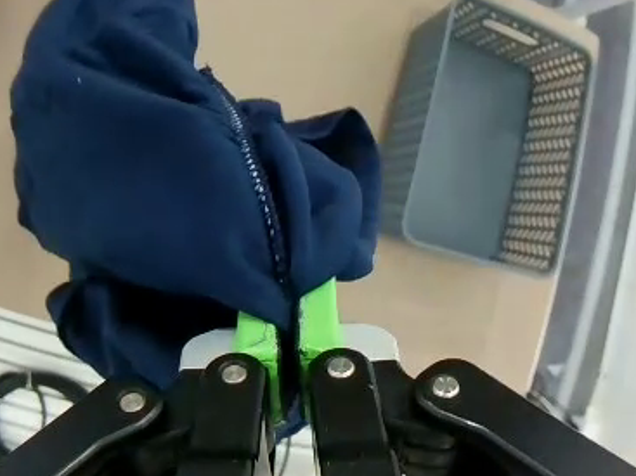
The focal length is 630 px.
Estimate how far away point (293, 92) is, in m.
0.767
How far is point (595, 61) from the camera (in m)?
0.757
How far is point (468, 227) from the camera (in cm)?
82.5
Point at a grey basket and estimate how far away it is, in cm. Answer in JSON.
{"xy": [487, 118], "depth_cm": 84.6}
